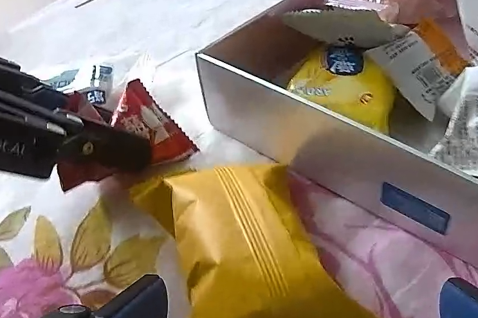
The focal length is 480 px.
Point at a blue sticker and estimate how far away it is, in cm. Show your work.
Location: (404, 203)
Edges: (381, 191), (448, 225)
Apparent size = √((448 - 381)² + (225 - 191)²) = 75 px
Actual size ≈ 3.2 cm
Distance = focal length × actual size / apparent size = 480 × 3.2 / 75 = 20.5 cm
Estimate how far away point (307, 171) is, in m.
0.226
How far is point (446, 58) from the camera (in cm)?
26.7
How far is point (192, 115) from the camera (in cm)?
26.7
